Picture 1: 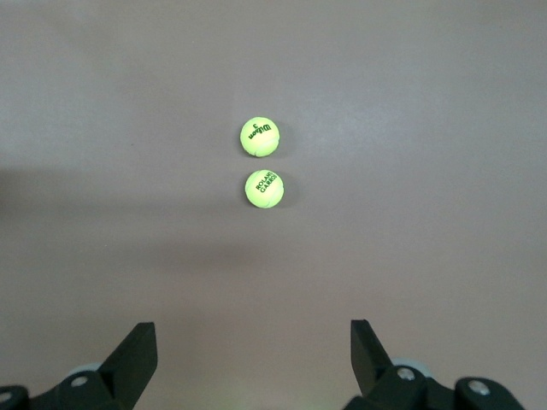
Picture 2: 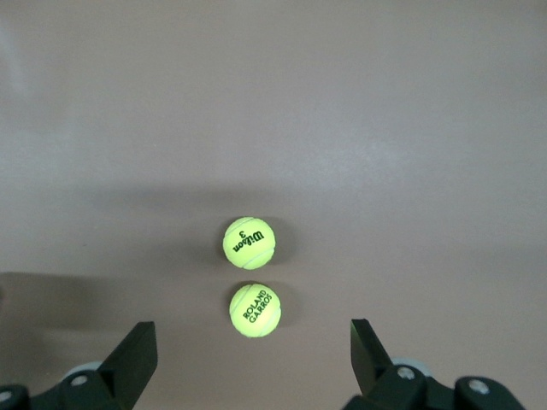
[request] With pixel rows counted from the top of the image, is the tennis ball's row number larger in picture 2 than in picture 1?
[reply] yes
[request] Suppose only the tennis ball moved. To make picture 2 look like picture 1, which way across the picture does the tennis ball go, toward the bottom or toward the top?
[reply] toward the top
